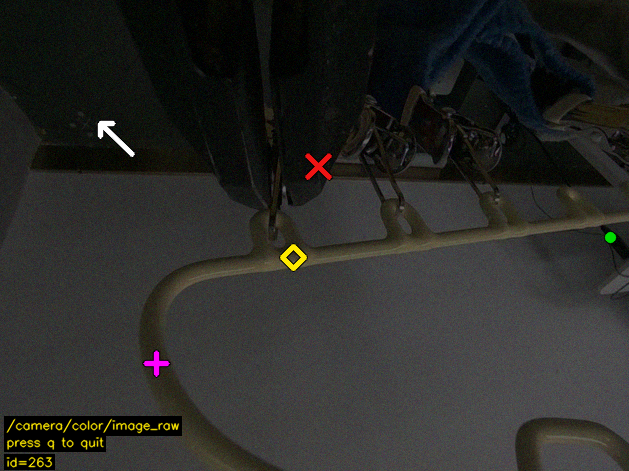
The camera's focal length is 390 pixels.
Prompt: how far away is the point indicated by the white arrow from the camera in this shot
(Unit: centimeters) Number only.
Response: 96.8

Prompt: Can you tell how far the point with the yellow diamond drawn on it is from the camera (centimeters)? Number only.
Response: 10.5

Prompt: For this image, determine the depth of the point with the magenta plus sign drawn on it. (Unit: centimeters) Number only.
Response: 8.0

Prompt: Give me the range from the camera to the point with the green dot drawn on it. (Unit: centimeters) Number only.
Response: 87.2

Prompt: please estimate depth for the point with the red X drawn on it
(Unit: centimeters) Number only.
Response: 7.8

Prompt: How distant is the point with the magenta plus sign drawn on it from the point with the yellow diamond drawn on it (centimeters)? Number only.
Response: 4.3

